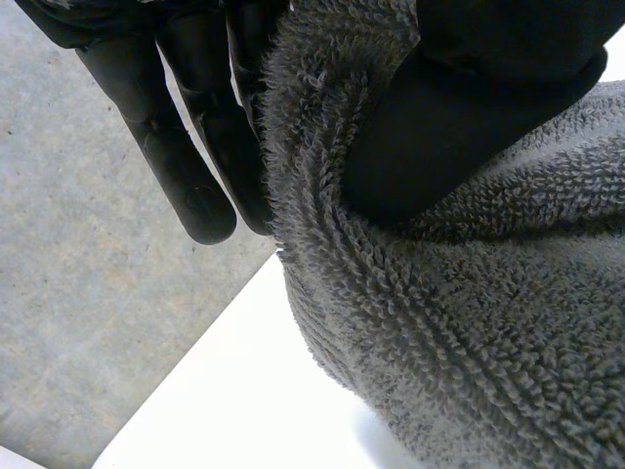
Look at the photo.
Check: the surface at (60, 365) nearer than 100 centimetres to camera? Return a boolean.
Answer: True
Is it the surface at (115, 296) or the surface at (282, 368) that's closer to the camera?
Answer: The surface at (282, 368) is closer to the camera.
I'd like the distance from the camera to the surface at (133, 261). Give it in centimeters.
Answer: It's roughly 55.9 centimetres from the lens.
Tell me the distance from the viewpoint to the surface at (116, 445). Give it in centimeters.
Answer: About 54.3 centimetres.
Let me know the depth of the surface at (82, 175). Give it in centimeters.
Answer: Somewhere near 52.6 centimetres.
